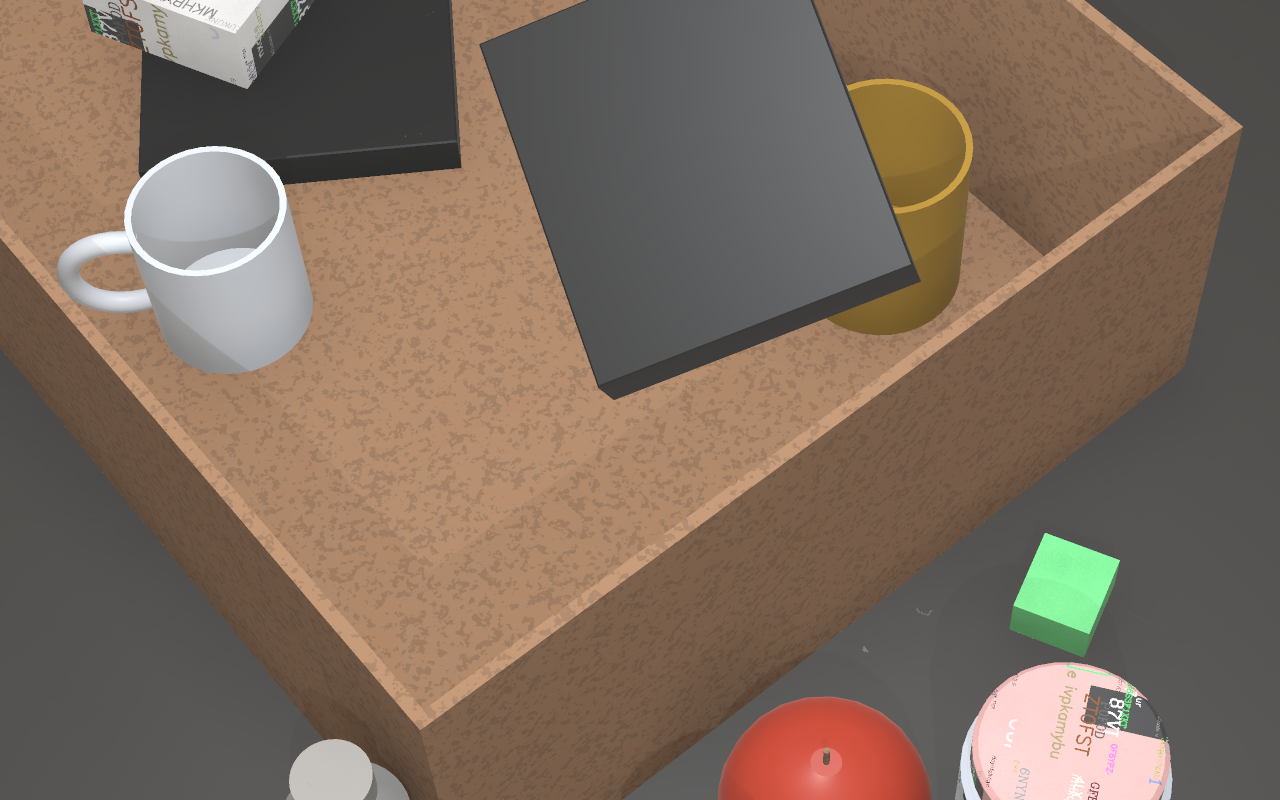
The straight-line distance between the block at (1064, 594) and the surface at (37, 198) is five hundred twenty-one millimetres.
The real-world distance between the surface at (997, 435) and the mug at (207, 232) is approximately three hundred eighty-one millimetres.
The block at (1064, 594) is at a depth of one thousand forty-eight millimetres.
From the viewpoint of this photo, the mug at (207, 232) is one thousand one hundred sixty-eight millimetres away.
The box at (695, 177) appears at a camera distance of one thousand fifty-four millimetres.
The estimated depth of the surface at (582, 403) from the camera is one thousand one hundred thirty-one millimetres.
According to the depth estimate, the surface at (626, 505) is one thousand one hundred one millimetres from the camera.
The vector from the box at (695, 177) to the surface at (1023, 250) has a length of one hundred ninety-two millimetres.
